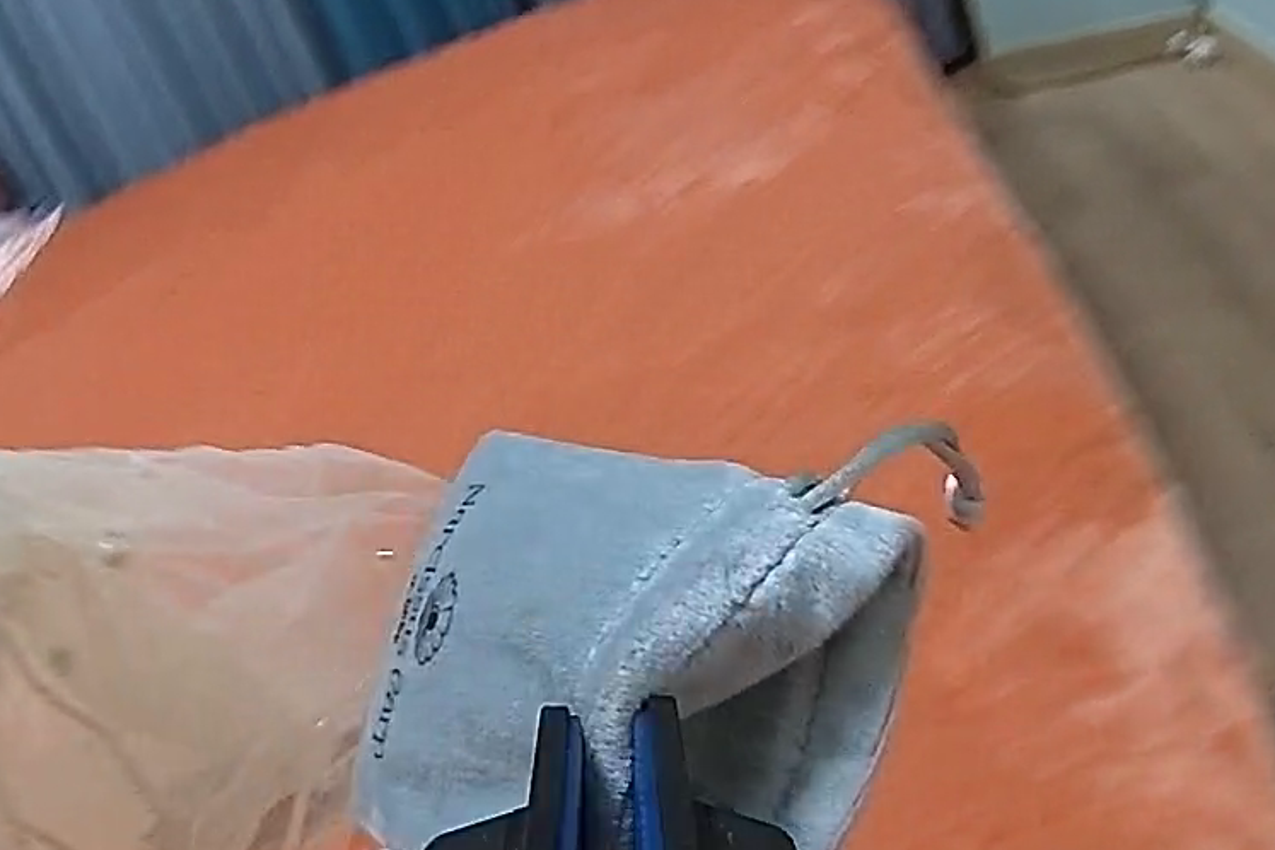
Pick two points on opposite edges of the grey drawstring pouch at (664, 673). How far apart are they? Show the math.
Physical size: about 7.2 cm
Opposite edges: (392, 637), (895, 704)
Apparent size = sqrt((895 - 392)^2 + (704 - 637)^2) = 507 px
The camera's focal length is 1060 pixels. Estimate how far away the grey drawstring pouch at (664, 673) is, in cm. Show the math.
Distance from the camera = focal length * physical size / apparent size = 1060 * 7.2 / 507 = 15.1 cm
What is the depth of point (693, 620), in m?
0.14
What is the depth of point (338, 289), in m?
0.92
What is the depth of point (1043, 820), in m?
0.33
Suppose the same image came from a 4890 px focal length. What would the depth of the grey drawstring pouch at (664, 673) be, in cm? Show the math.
Distance from the camera = focal length * physical size / apparent size = 4890 * 7.2 / 507 = 69.4 cm
